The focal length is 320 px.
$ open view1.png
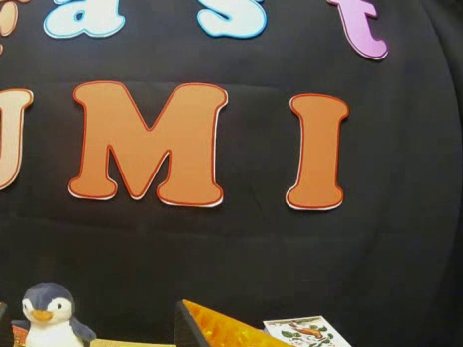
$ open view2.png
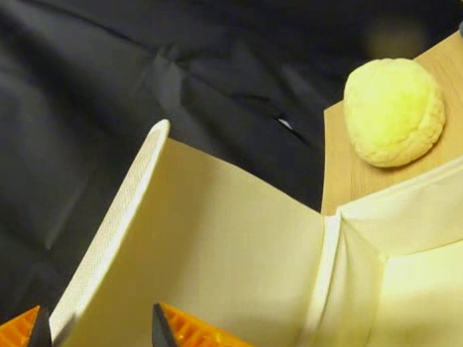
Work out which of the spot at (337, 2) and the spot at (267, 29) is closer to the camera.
the spot at (337, 2)
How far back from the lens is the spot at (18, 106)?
606 millimetres
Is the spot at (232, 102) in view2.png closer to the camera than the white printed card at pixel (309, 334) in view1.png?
no
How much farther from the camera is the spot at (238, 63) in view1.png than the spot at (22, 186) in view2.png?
183 millimetres
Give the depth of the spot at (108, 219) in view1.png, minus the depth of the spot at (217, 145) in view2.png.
-125 millimetres
